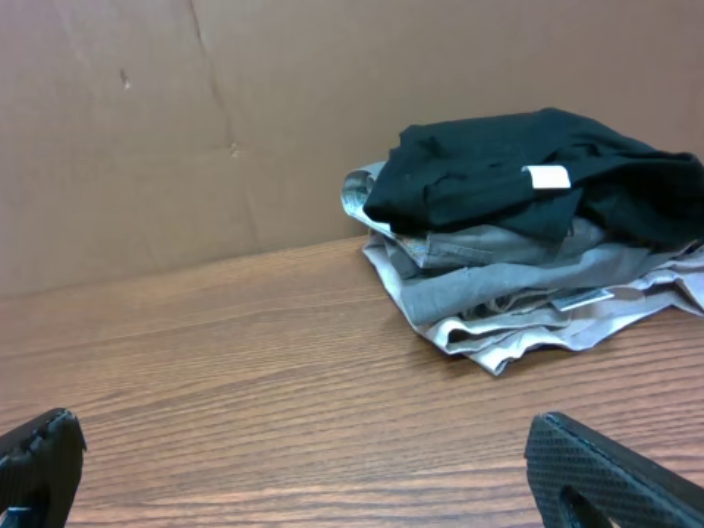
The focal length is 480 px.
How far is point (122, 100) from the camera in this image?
539mm

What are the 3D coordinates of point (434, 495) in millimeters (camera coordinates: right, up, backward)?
(48, -136, -285)

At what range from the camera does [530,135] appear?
17.90 inches

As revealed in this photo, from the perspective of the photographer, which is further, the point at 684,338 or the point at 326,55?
the point at 326,55

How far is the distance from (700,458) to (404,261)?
0.783 feet

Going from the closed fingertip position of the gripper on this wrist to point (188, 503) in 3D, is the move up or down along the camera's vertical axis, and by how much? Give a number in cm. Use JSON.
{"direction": "down", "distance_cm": 12.2}

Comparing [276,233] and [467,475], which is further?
[276,233]

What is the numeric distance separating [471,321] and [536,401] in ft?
0.227

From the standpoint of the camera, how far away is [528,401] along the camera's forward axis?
1.117ft

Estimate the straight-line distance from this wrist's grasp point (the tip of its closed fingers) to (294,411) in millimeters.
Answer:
281

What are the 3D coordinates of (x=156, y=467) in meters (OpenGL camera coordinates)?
(-0.141, -0.147, -0.330)

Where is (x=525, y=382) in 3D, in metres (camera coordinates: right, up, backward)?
(0.125, -0.086, -0.358)

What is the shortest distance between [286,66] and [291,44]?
24mm

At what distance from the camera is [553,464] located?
9.0 cm

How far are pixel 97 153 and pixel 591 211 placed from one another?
21.24 inches

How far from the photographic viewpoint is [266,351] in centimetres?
43.6

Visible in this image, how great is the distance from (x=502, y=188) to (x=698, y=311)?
187 mm

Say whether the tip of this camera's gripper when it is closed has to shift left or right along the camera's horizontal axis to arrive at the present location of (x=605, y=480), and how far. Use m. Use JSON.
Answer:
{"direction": "right", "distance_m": 0.048}

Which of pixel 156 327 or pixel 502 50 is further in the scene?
pixel 502 50

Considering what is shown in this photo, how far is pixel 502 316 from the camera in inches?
14.72

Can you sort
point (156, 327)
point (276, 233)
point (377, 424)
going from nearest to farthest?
point (377, 424) < point (156, 327) < point (276, 233)

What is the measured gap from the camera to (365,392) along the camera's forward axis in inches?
14.59

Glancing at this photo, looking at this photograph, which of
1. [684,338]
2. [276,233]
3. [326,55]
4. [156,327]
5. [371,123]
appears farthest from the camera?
[276,233]

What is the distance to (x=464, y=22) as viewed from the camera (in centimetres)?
53.9

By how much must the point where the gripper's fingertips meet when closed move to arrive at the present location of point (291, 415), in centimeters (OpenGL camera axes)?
(-3.7, -8.1, -26.4)

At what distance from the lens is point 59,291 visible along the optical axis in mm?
633

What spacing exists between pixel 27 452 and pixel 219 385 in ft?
1.129
